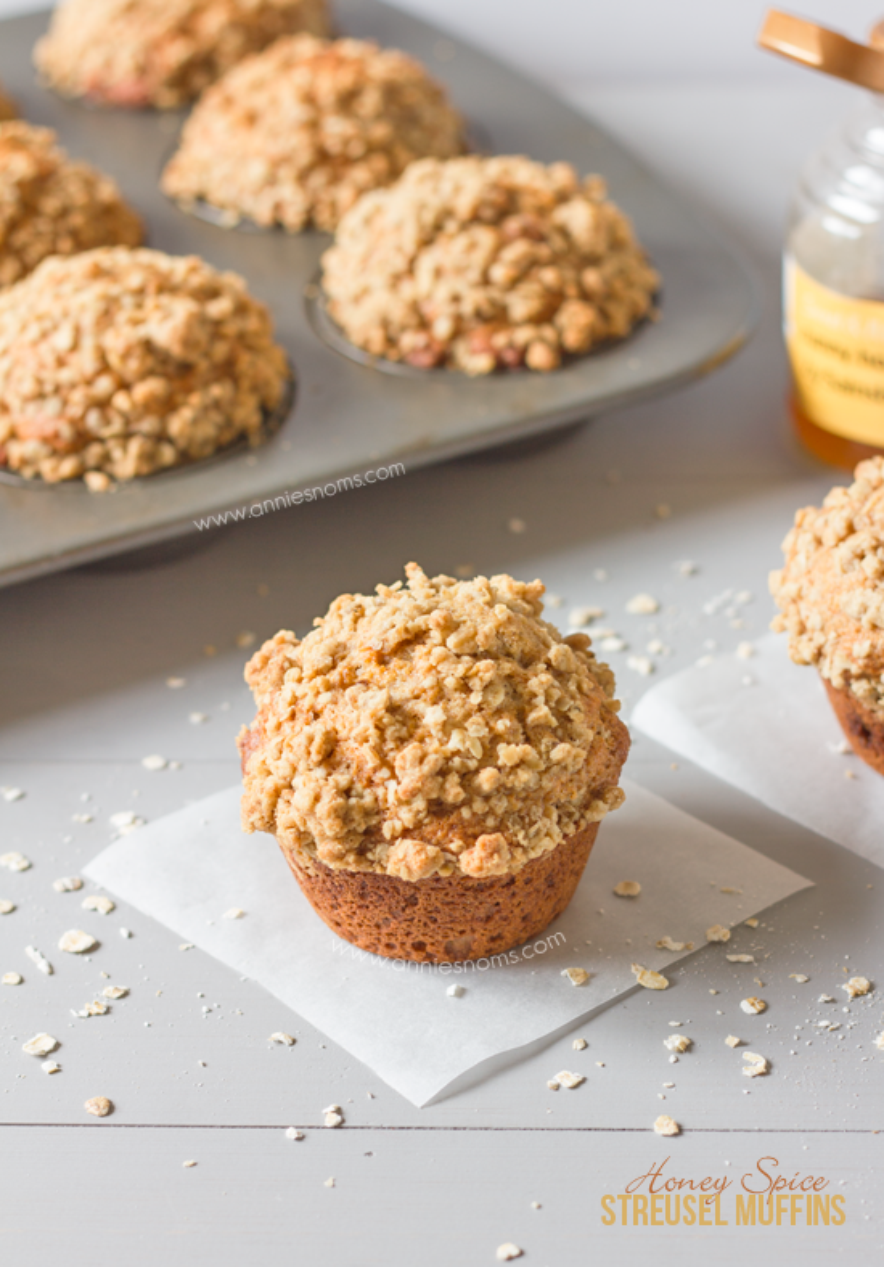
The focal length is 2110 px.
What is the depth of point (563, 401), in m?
0.55
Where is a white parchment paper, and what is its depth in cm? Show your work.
Pixel: (413, 996)
Edge pixels: (85, 873), (806, 886)
Apparent size = √((806 - 85)² + (886 - 873)²) = 721 px
True size ≈ 14.6 cm
Depth = focal length × true size / apparent size = 2110 × 14.6 / 721 = 42.7 cm
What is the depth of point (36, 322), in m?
0.52
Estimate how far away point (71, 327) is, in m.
0.51
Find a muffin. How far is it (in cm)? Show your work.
Pixel: (434, 762)
Edge pixels: (412, 563), (454, 959)
Apparent size = √((454 - 412)² + (959 - 563)²) = 398 px
True size ≈ 7.6 cm
Depth = focal length × true size / apparent size = 2110 × 7.6 / 398 = 40.3 cm
